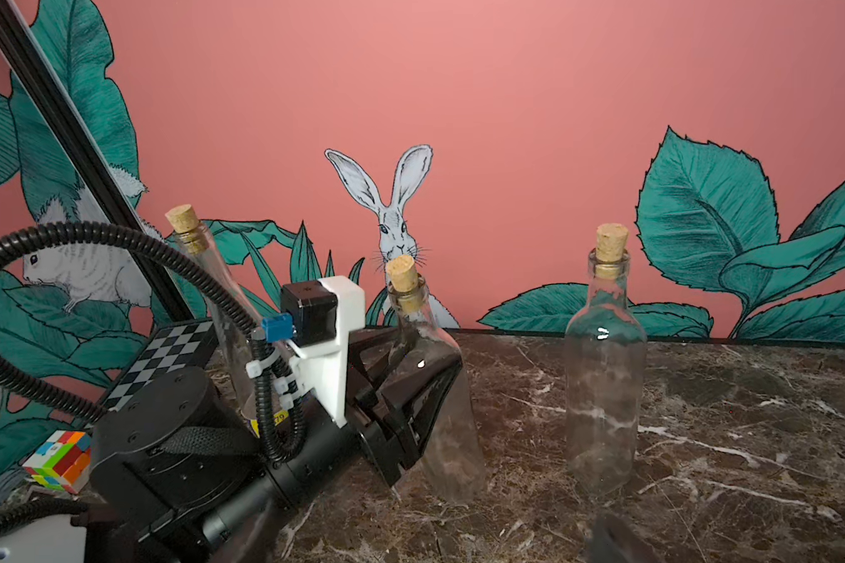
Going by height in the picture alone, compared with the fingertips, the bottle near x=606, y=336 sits higher.
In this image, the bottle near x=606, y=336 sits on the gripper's right.
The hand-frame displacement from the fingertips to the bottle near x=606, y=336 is 14.3 cm to the right, 9.5 cm down and 23.2 cm forward.
